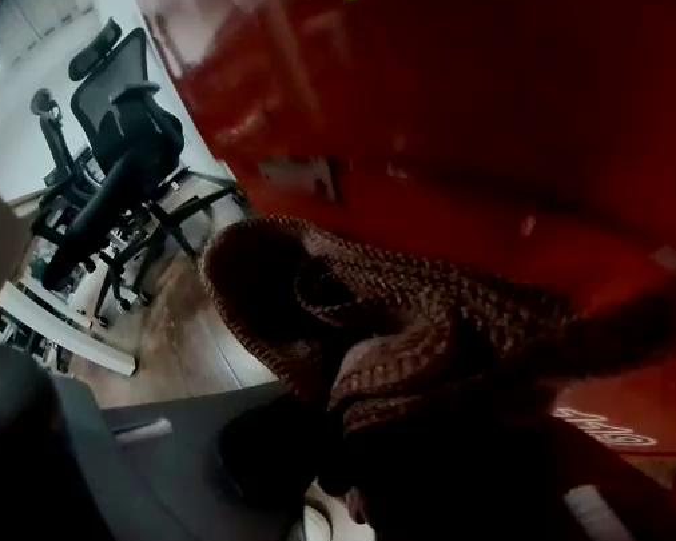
What's the 3D distance point (x=194, y=277) to point (x=237, y=384) (inches)? Roughly is fine.
Answer:
17 in
Which lies at the greater depth: point (x=199, y=249) or point (x=197, y=255)?
Answer:
point (x=199, y=249)
Point (x=237, y=384) closer than point (x=195, y=303)?
Answer:
yes
What's the distance to point (x=194, y=277) from the camera position (inches)? Roughly is fine.
Answer:
24 in
How far off is point (x=199, y=249) from point (x=195, y=303) (inches)? Roughly is fine.
Answer:
11 in
